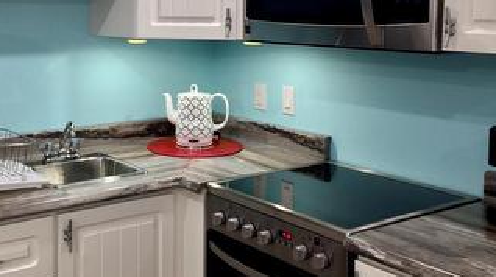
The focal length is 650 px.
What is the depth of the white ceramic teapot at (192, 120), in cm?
277.5
